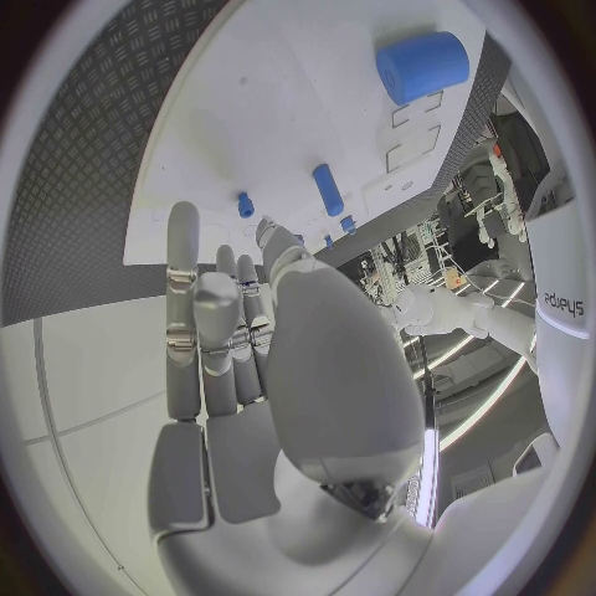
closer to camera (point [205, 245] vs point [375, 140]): point [375, 140]
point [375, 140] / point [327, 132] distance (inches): 2.4
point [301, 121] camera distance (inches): 3.7
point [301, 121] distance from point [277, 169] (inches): 1.7
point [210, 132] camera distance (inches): 3.0
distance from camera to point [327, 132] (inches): 4.3
